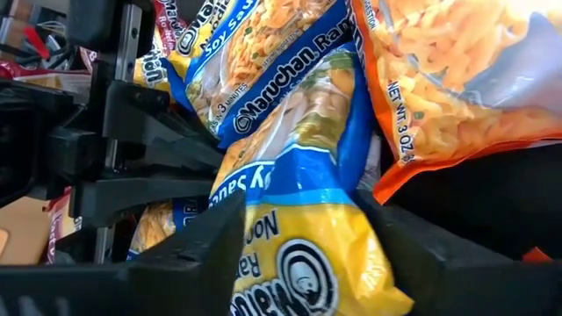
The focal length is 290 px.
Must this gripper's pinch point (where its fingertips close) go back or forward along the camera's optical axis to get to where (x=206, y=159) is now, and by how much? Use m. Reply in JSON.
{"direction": "forward", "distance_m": 0.055}

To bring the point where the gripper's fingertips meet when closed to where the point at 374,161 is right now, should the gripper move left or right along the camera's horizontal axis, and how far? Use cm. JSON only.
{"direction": "right", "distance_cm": 2.4}

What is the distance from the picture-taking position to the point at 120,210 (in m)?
0.16

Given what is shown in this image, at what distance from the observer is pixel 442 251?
6.2 cm

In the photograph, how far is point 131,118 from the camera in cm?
15.2

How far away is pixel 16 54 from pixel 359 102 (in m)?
0.57

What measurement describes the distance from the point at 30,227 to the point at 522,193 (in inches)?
19.88

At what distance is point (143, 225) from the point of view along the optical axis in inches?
7.39

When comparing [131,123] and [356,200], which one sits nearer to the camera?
[356,200]

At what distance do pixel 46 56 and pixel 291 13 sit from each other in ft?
1.59

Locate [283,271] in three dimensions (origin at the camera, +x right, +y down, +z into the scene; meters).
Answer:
(0.001, 0.036, 0.089)

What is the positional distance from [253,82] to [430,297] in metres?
0.13

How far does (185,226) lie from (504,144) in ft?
0.30

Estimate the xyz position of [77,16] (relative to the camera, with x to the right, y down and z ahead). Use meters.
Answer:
(-0.103, -0.072, 0.145)

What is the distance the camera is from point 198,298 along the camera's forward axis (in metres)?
0.06

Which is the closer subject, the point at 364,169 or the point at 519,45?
the point at 519,45

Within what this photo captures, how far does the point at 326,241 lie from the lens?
8.0 centimetres

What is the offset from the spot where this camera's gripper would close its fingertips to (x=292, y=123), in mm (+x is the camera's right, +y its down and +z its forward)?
(-5, -31, 0)

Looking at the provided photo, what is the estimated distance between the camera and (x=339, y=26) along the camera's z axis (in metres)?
0.15

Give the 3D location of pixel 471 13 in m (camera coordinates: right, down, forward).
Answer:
(0.053, -0.039, 0.078)

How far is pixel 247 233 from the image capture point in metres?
0.10

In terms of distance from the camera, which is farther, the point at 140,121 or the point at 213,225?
the point at 140,121

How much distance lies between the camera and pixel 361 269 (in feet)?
0.25

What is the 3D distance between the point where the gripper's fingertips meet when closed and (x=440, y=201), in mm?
59

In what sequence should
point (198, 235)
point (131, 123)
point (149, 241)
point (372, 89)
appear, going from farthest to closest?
point (149, 241), point (131, 123), point (372, 89), point (198, 235)

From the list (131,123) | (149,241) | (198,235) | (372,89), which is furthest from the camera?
(149,241)

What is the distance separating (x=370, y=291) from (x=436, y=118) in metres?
0.05
